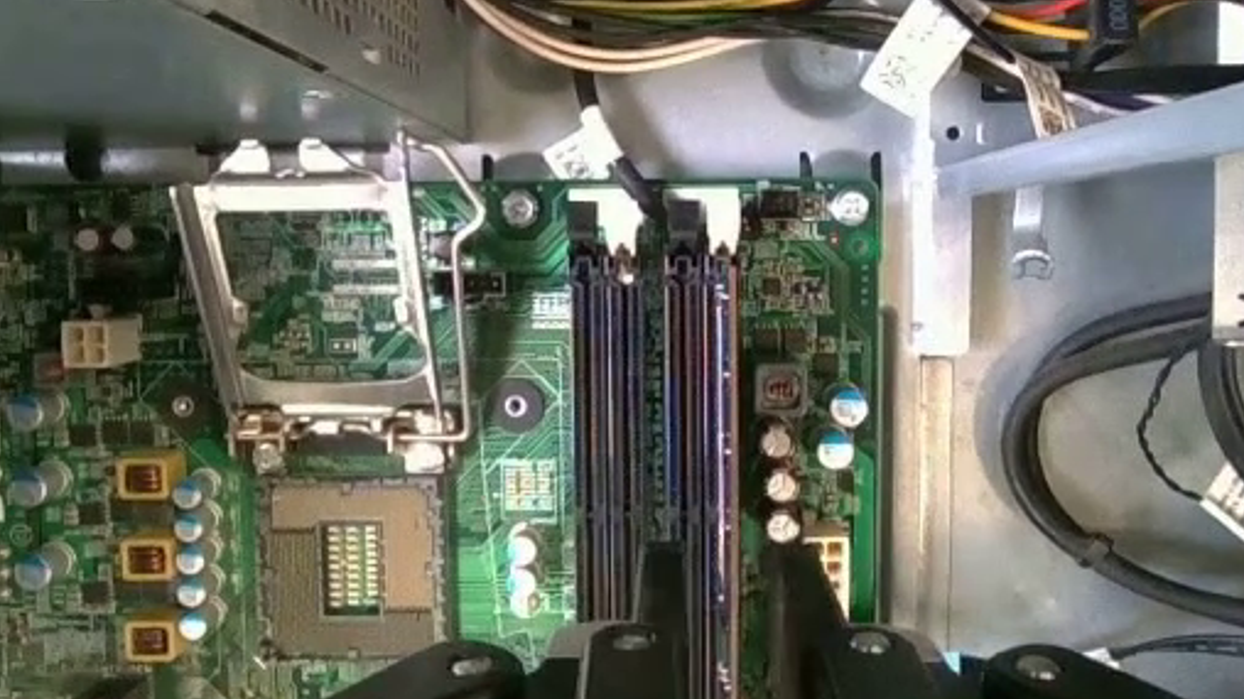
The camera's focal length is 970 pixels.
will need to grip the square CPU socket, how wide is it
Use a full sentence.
The real-world width of the square CPU socket is close to 3.7 cm.
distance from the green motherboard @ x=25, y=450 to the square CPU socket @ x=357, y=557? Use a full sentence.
The straight-line distance between the green motherboard and the square CPU socket is 7.9 cm.
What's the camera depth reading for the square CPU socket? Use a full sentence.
The camera sees the square CPU socket at a depth of 21.9 cm.
